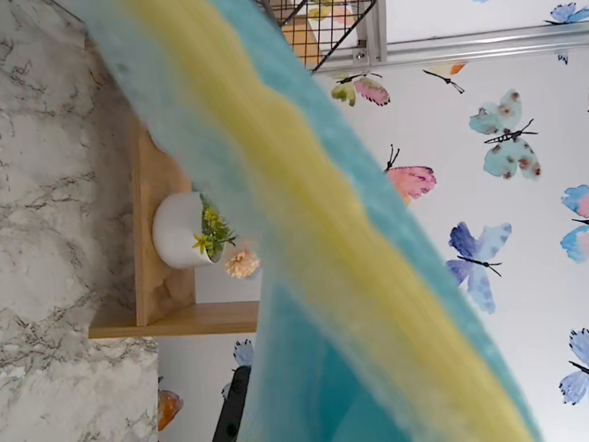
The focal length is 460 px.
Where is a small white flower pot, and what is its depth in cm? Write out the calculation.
Location: (176, 223)
Edge pixels: (173, 194), (185, 268)
Size in the image = √((185 - 173)² + (268 - 194)²) = 75 px
True size ≈ 9.3 cm
Distance = focal length · true size / size in the image = 460 · 9.3 / 75 = 57.0 cm
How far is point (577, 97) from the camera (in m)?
0.786
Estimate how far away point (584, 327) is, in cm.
73.6
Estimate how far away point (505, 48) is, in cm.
79.3
